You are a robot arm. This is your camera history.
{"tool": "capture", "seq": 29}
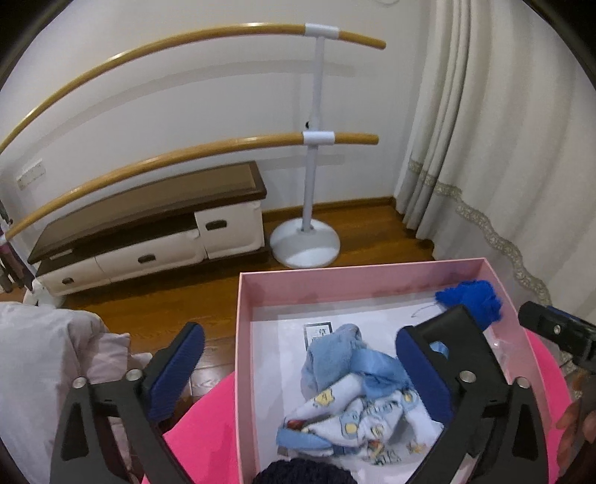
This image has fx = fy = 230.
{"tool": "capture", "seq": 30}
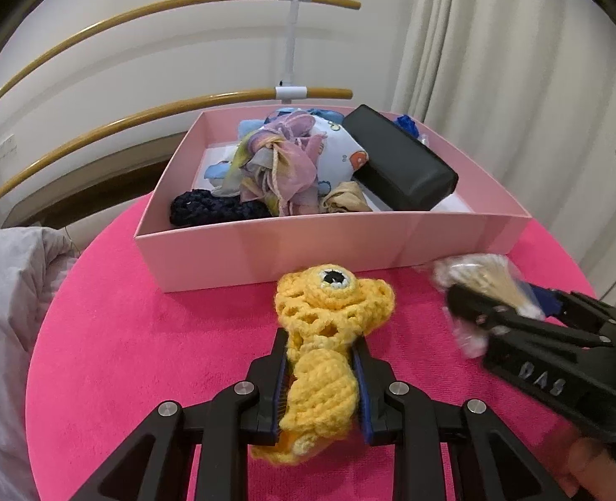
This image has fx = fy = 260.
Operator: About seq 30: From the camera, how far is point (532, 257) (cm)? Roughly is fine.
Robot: Maybe 20 centimetres.
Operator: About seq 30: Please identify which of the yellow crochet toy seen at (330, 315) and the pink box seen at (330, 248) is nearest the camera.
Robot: Closer: the yellow crochet toy
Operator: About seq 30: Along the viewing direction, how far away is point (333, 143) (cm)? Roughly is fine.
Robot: Close to 19 centimetres.
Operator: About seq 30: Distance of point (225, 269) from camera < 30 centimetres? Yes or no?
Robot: Yes
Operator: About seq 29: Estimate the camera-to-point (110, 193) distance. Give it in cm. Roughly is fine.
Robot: It's roughly 92 centimetres from the lens.
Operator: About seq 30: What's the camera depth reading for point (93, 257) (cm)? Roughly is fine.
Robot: Approximately 17 centimetres.
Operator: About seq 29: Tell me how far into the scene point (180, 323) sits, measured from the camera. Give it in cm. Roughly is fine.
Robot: Around 100 centimetres.
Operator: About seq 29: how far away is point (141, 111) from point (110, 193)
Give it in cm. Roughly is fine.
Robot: Roughly 49 centimetres.
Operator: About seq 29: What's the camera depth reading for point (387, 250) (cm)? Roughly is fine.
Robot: 137 centimetres.
